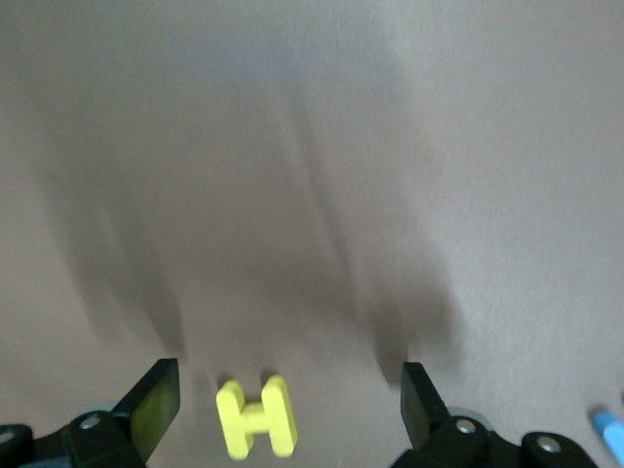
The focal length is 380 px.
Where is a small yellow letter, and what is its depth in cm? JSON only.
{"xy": [244, 419], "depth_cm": 15.7}
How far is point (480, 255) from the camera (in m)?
0.142
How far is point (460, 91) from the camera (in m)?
0.135
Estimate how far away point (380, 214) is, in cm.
14.5
